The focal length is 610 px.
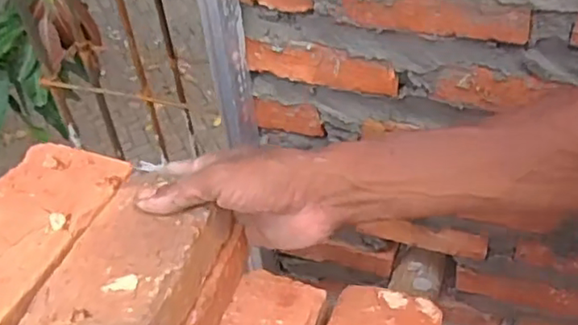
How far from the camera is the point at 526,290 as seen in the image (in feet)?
2.121

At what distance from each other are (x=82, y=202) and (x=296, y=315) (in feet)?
0.563

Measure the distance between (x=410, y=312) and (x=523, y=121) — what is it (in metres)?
0.174

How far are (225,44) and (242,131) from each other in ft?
0.349

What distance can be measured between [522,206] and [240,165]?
0.188 metres

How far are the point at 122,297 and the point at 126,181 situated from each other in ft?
0.332

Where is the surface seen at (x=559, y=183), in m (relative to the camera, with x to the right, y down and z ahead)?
(0.175, 0.014, 0.380)

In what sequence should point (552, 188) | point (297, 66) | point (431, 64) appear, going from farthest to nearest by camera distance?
point (297, 66)
point (431, 64)
point (552, 188)

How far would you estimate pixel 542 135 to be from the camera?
1.245 ft

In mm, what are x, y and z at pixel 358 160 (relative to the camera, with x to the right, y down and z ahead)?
(47, -2, 405)

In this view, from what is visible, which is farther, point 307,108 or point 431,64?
point 307,108

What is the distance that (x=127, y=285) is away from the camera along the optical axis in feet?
1.290

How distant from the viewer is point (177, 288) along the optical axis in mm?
398

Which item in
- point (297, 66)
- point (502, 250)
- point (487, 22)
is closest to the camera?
point (487, 22)

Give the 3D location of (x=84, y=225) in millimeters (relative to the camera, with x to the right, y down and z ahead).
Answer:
(-134, 41, 433)

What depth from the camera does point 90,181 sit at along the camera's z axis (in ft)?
1.497

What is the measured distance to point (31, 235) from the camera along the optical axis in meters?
0.422

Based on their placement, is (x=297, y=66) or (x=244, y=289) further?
(x=297, y=66)

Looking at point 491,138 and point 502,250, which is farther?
point 502,250

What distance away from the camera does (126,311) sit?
0.378 metres

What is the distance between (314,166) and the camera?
1.332ft

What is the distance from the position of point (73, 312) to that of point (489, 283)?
1.459 ft

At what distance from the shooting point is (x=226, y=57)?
0.538 metres
